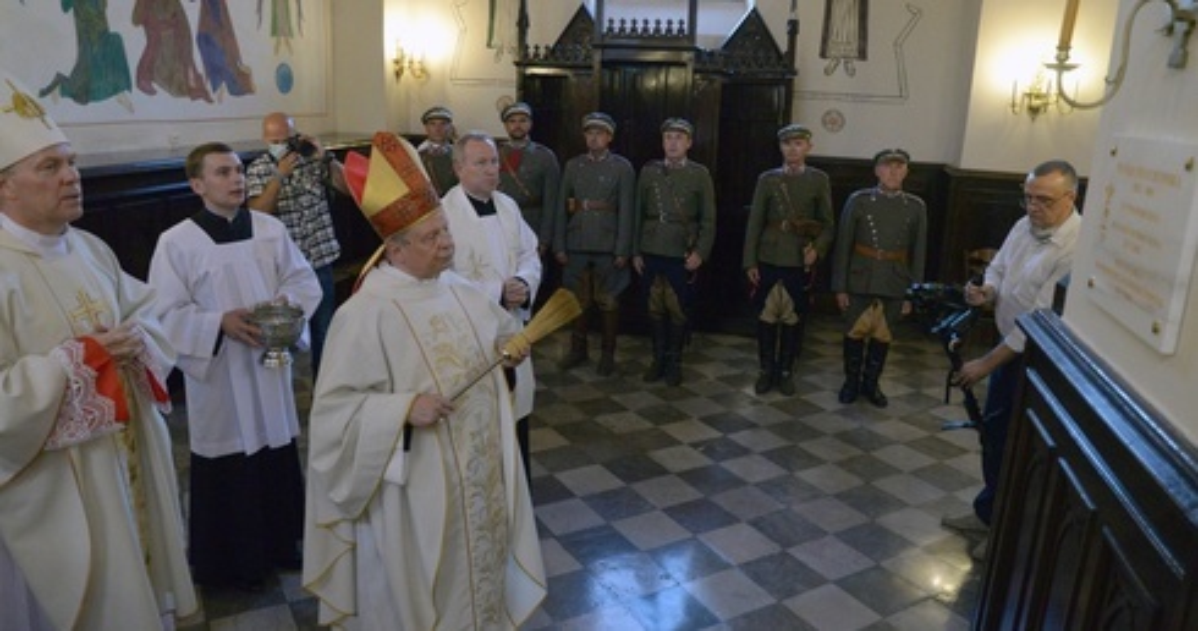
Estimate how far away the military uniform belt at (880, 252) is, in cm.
525.0
